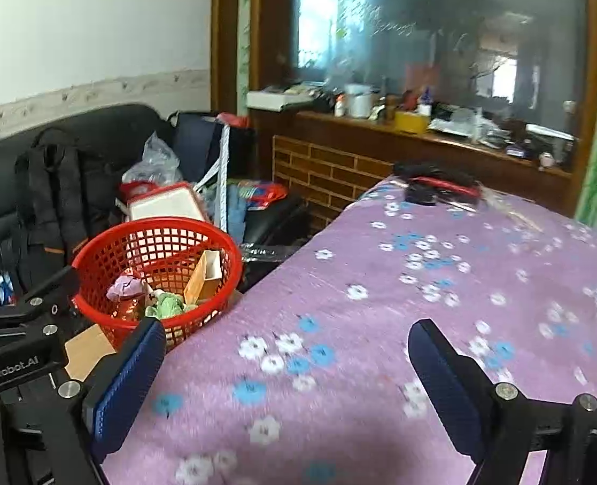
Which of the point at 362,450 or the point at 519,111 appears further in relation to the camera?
the point at 519,111

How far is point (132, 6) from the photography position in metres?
1.060

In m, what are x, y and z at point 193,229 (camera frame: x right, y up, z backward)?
(-0.142, 0.016, -0.429)

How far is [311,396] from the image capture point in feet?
0.839

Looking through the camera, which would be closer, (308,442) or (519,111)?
(308,442)

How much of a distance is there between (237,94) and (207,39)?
42.6 centimetres

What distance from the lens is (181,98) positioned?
1488mm

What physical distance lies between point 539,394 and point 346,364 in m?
0.208

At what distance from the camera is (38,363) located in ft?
0.324

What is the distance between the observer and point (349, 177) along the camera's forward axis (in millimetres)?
1093

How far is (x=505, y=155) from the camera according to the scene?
2.554 feet

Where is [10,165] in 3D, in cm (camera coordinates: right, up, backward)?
(-93.1, 23.9, -73.6)

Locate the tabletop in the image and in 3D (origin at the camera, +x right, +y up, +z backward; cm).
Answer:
[400, 315], at (11.4, -8.2, -34.7)

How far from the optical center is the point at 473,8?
752 mm

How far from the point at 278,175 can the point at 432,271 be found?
0.984 metres

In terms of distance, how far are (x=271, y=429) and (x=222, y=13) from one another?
1555 mm

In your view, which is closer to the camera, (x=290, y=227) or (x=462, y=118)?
(x=462, y=118)

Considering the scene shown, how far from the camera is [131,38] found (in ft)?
3.728
